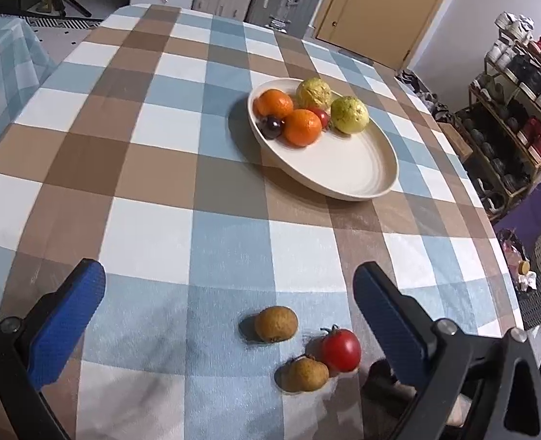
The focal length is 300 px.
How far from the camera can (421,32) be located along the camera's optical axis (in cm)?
192.0

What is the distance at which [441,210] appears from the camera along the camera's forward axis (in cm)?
38.1

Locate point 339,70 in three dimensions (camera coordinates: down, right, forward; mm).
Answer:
(-288, 144, 526)

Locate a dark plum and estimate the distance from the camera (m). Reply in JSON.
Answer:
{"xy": [271, 126], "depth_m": 0.303}

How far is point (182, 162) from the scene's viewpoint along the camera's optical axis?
0.853 ft

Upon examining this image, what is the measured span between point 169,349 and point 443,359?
0.162 meters

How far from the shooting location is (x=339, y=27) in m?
1.897

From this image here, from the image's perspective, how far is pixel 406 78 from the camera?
6.377 ft

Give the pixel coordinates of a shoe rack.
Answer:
(527, 114)

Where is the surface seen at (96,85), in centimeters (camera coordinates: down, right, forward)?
(-14.9, -19.6, 27.2)

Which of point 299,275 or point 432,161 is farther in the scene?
point 432,161

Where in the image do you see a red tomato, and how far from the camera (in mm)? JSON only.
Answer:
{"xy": [341, 350], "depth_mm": 192}

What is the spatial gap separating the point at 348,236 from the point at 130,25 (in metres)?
0.454

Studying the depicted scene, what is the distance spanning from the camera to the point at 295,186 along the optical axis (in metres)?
0.296

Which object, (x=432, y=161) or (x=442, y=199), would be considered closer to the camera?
(x=442, y=199)

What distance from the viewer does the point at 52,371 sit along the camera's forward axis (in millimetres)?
61

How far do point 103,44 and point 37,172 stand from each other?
24.9 cm

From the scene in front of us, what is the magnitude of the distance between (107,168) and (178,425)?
208 mm

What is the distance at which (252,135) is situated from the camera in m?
0.316

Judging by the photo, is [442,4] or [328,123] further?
[442,4]
